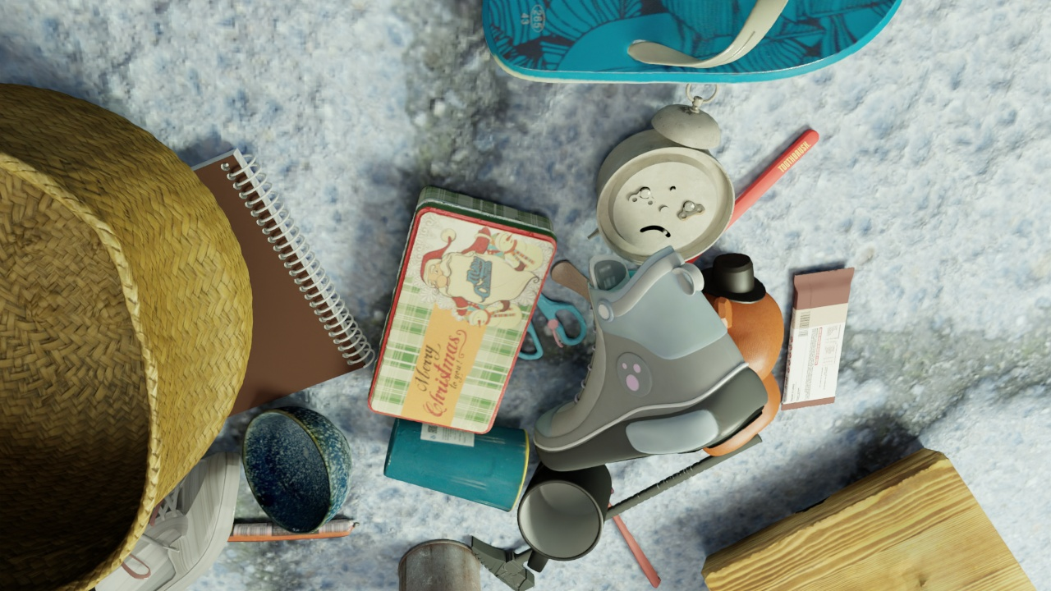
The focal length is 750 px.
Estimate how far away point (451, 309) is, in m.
0.60
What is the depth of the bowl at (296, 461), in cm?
67.6
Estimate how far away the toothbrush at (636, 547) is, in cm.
82.1
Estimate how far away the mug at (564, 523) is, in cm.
71.8
